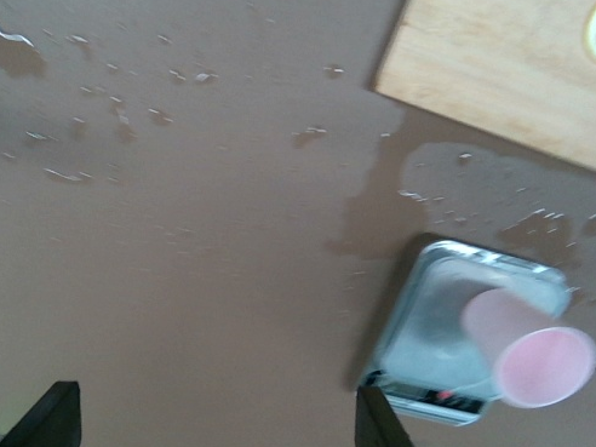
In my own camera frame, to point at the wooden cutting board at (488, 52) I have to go up.
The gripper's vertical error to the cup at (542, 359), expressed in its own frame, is 2.0 in down.
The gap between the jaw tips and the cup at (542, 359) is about 12.2 in.
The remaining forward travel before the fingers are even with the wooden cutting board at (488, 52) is 8.8 in.
